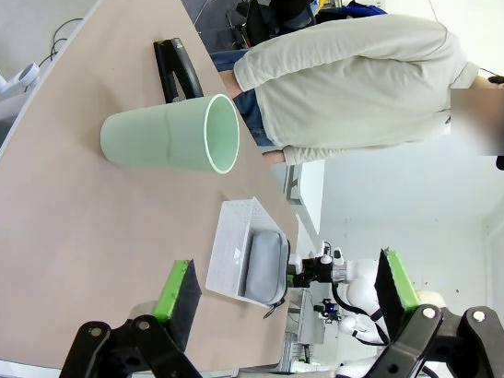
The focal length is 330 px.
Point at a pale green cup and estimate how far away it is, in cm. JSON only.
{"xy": [191, 134], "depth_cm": 32.5}
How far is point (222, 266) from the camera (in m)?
0.654
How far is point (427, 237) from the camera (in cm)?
375.5
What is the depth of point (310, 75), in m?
0.851
